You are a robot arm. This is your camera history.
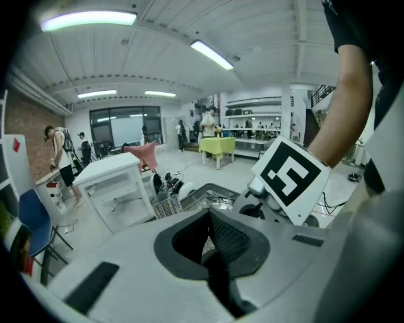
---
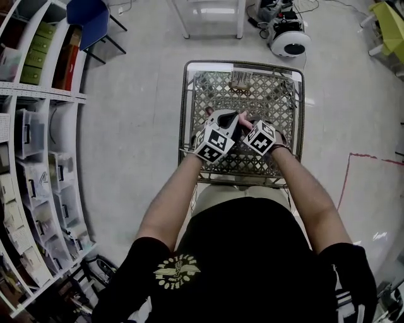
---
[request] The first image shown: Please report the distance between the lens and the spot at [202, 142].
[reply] 2.42 m
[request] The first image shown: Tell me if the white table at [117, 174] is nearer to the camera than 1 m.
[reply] Yes
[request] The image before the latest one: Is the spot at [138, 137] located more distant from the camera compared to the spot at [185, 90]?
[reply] Yes
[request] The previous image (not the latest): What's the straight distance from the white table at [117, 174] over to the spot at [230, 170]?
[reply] 2.16 m
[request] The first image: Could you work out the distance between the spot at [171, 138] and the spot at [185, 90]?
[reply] 2.44 m
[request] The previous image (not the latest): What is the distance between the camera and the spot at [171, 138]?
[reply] 4.73 m
